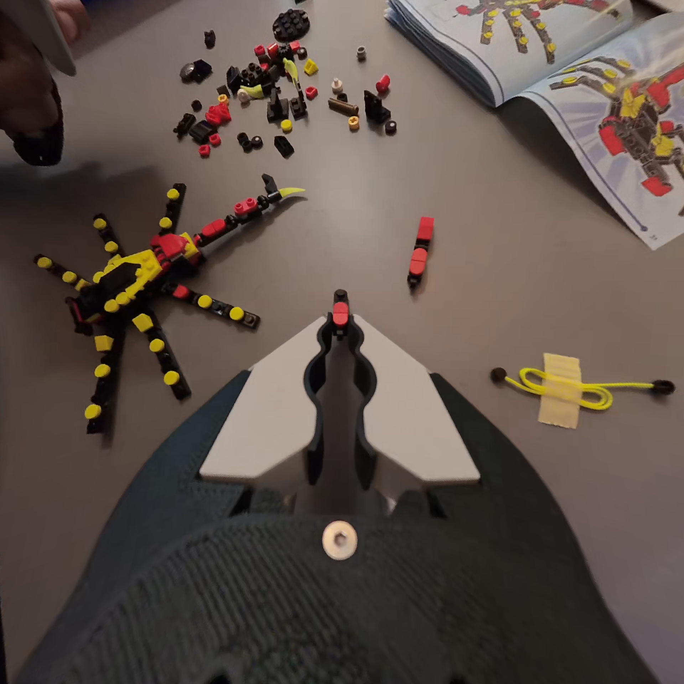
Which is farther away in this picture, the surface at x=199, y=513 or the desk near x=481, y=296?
the desk near x=481, y=296
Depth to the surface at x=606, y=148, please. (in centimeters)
16 centimeters
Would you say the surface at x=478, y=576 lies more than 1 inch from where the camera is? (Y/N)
Y
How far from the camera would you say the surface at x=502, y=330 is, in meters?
0.15 meters
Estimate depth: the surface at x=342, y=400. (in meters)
0.15 meters
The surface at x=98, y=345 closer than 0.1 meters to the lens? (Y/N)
N
